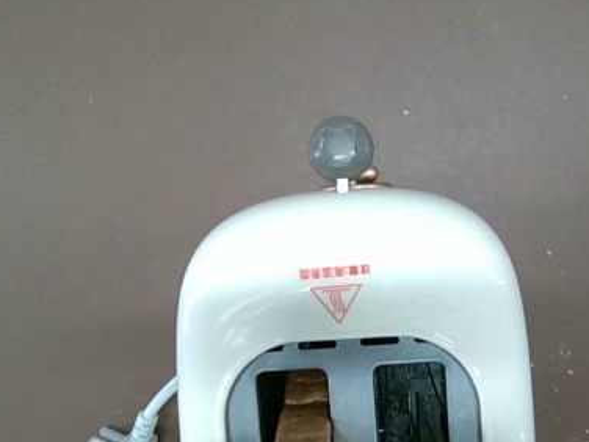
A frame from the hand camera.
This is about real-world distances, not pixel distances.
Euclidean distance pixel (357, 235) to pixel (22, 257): 0.271 m
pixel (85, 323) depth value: 0.392 m
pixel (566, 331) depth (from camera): 0.348 m
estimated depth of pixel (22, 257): 0.397 m
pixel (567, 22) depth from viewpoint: 0.347 m
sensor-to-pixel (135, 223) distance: 0.386 m
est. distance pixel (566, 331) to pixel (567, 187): 0.087 m
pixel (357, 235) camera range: 0.205 m
